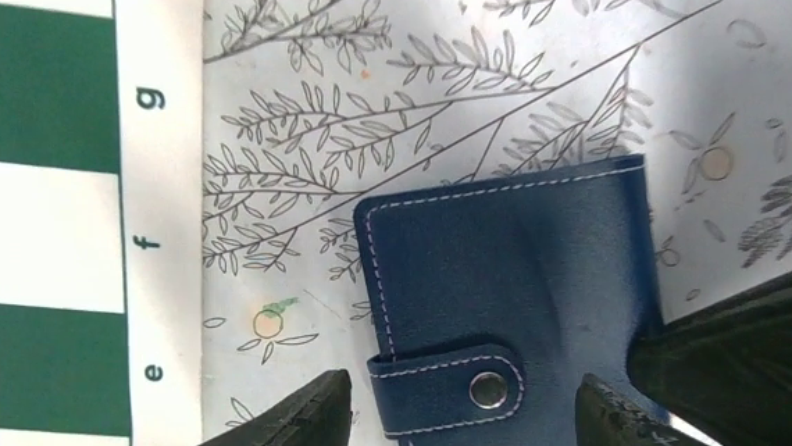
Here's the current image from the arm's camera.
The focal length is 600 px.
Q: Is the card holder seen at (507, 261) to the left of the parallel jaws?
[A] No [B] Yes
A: A
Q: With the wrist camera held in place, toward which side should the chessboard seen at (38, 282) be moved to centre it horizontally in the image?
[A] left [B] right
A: B
